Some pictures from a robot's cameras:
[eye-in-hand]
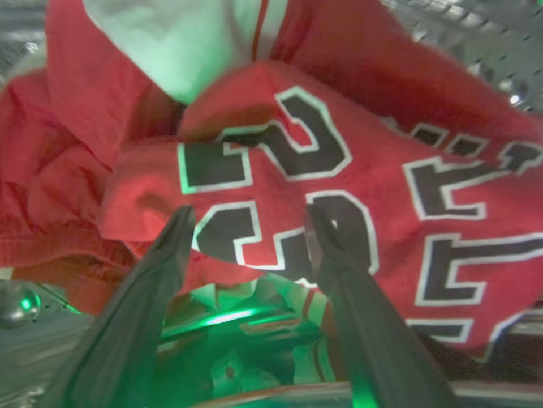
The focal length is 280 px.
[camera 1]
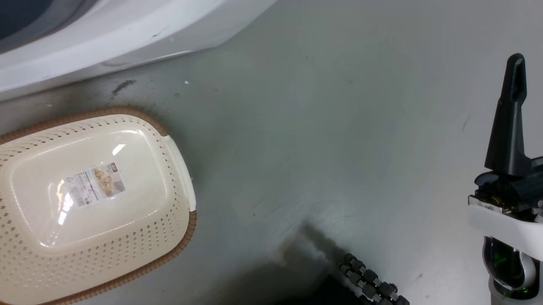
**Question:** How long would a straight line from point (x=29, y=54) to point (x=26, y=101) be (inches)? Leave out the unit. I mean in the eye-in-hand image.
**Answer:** 1.5

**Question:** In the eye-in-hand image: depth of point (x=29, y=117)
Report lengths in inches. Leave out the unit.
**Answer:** 5.6

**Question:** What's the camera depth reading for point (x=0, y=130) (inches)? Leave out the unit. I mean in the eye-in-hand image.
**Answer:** 5.4

